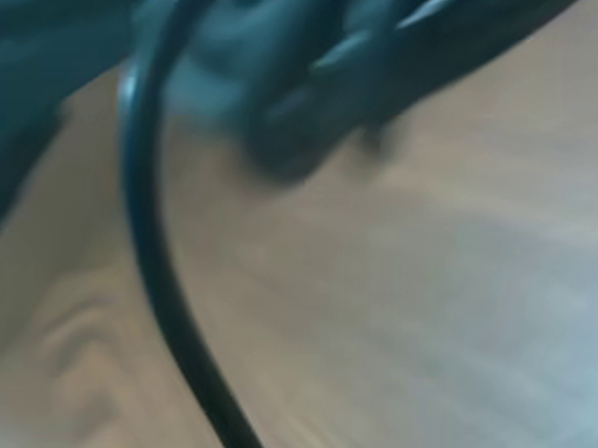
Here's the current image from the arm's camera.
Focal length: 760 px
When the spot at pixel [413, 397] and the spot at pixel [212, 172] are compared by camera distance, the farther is the spot at pixel [212, 172].
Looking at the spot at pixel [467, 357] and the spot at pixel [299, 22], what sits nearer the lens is the spot at pixel [299, 22].
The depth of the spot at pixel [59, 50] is 4.6 inches.
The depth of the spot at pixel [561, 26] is 17.9 inches.
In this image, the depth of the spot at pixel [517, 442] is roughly 11.4 inches.
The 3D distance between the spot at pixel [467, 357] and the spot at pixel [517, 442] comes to 2.1 inches.
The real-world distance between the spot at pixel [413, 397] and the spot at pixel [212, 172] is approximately 16.0 inches.
